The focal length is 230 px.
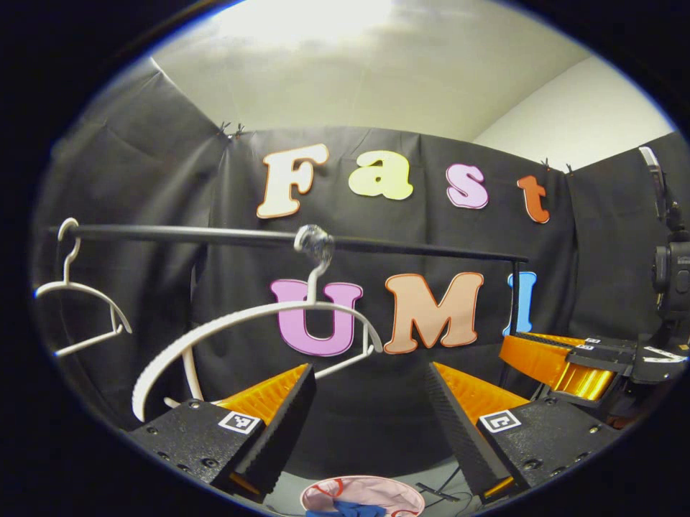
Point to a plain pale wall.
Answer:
[580,115]

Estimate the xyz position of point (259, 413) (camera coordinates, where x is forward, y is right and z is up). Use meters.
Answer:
(0.082, -0.045, -0.085)

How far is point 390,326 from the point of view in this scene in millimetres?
627

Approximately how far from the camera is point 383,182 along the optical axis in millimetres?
726

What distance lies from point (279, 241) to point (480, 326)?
683mm

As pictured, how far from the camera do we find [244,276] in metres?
0.710

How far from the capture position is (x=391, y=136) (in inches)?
30.80

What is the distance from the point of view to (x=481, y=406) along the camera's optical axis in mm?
76

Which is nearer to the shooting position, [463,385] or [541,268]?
[463,385]

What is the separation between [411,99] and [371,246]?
185.4cm

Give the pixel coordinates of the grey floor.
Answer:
(430, 477)

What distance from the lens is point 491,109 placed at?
1.227 m

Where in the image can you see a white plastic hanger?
(245, 313)

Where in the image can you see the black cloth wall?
[149, 187]

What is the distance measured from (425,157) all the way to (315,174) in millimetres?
411

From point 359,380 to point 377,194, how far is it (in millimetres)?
667

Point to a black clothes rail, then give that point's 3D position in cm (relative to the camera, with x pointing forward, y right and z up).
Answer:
(198, 235), at (18.5, -13.9, 2.4)

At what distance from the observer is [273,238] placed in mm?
210

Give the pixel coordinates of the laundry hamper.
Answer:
(363,489)

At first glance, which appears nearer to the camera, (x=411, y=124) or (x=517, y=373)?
(x=517, y=373)

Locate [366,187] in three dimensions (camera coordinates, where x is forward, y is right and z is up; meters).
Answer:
(0.727, 0.068, 0.267)

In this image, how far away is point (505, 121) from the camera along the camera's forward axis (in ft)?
4.028

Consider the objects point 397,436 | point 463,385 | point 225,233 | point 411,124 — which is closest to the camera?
point 463,385
